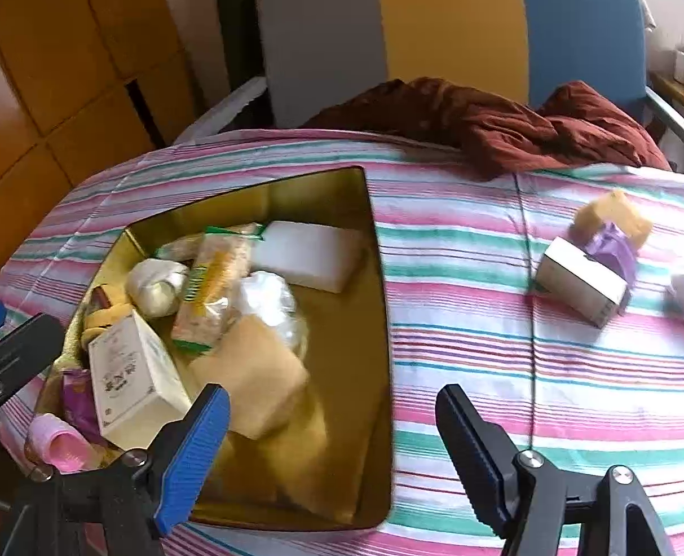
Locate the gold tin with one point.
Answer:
(379, 295)

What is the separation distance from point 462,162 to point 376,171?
102mm

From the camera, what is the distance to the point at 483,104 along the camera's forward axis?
0.346m

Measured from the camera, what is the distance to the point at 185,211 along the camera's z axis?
33.4cm

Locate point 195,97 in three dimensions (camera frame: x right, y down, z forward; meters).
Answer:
(-0.624, -0.793, 1.263)

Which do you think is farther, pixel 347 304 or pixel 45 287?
pixel 45 287

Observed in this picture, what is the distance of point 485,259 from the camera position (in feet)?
0.892

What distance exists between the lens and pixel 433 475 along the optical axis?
16.9 cm

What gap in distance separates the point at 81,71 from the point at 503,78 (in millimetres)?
1253

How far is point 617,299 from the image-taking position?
0.191 meters

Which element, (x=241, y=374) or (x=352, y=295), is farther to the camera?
(x=352, y=295)

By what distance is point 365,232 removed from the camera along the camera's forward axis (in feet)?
0.952

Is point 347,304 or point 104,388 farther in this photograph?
point 347,304

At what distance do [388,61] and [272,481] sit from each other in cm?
95.5

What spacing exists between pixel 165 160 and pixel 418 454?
0.651 metres

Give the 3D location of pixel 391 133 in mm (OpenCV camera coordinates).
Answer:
(67, -194, 435)

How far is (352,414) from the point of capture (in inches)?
8.19

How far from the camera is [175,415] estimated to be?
0.185 metres

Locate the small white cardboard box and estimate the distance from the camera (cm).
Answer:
[583, 282], 20.7 cm
